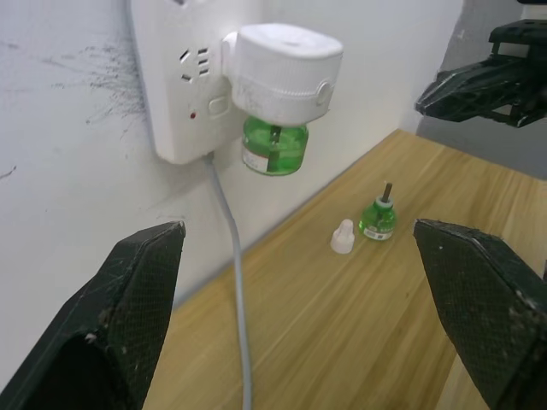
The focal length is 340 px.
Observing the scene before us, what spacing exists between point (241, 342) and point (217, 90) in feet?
0.698

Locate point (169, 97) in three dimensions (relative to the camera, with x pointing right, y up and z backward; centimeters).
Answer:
(-5.8, 5.9, -18.8)

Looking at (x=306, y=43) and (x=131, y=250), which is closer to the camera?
(x=131, y=250)

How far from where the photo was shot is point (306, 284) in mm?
358

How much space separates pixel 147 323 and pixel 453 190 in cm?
52.9

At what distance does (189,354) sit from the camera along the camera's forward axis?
29.5 cm

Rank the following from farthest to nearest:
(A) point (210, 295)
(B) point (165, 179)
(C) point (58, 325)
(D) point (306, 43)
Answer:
(A) point (210, 295), (B) point (165, 179), (D) point (306, 43), (C) point (58, 325)

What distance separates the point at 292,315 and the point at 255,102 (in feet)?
0.739

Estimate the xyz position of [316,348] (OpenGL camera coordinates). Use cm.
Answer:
(3.9, -13.1, -30.6)

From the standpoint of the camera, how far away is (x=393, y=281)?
0.367 metres

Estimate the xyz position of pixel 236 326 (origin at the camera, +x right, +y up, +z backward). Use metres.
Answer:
(-0.034, -0.115, -0.315)

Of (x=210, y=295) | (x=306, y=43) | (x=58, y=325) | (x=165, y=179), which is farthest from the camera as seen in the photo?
(x=210, y=295)

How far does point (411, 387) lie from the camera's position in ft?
0.931

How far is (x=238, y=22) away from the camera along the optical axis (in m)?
0.205

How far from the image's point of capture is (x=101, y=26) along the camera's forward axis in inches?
6.69

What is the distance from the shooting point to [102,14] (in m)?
0.167

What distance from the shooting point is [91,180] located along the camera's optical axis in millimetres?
208

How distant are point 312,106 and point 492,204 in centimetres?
43.7

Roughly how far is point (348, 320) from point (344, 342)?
0.076 ft

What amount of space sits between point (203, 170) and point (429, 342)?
26.0 cm

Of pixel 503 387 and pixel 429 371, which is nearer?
pixel 503 387

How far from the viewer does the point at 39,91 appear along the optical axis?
0.540 feet

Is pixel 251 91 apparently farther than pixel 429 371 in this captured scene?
No
